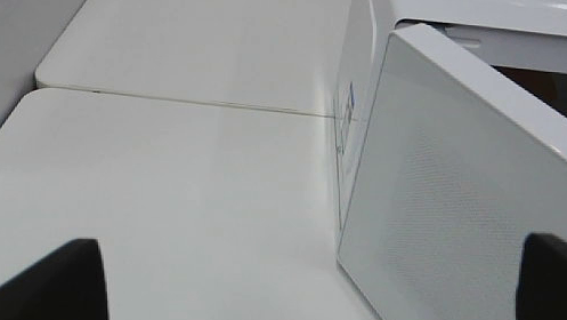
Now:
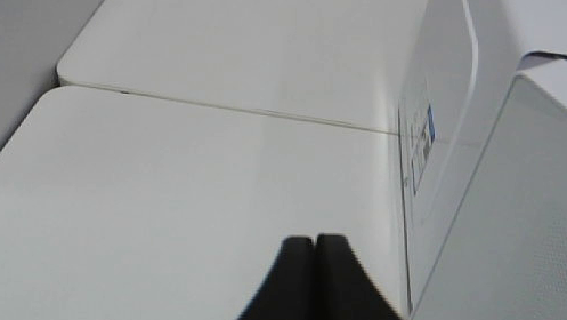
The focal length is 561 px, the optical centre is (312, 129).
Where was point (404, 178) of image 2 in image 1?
[338, 148]
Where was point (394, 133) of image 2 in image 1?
[330, 116]
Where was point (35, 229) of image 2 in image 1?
[27, 199]
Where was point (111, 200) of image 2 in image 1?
[90, 175]
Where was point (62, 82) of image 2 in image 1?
[40, 85]
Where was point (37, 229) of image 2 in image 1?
[28, 199]
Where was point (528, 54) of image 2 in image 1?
[400, 21]
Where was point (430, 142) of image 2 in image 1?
[351, 109]
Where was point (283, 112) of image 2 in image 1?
[236, 104]
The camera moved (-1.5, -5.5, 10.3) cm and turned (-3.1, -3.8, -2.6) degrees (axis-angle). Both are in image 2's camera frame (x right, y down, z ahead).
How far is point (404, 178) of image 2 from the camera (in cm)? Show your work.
Match in image 1: (338, 148)
Lens distortion: small
Corrected for the turn = (338, 148) rotated by (3.1, 3.8, 2.6) degrees = (375, 120)
Parallax in y = 120 − 178 = -58 px
Pixels from centre = 120 − 129 = -9 px
Depth = (focal length × move down − pixels from centre × move ahead) ÷ parallax = (561 × (-5.5) − (-9) × 10.3) ÷ (-58) = (-3085.5 − (-92.7)) ÷ (-58) = -2992.8 ÷ (-58) = 51.6 cm
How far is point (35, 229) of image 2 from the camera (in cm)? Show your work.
Match in image 1: (27, 199)
Lens distortion: small
Corrected for the turn = (27, 199) rotated by (3.1, 3.8, 2.6) degrees = (71, 155)
Parallax in y = 155 − 229 = -74 px
Pixels from centre = 155 − 129 = 26 px
Depth = (focal length × move down − pixels from centre × move ahead) ÷ parallax = (561 × (-5.5) − 26 × 10.3) ÷ (-74) = (-3085.5 − 267.8) ÷ (-74) = -3353.3 ÷ (-74) = 45.3 cm
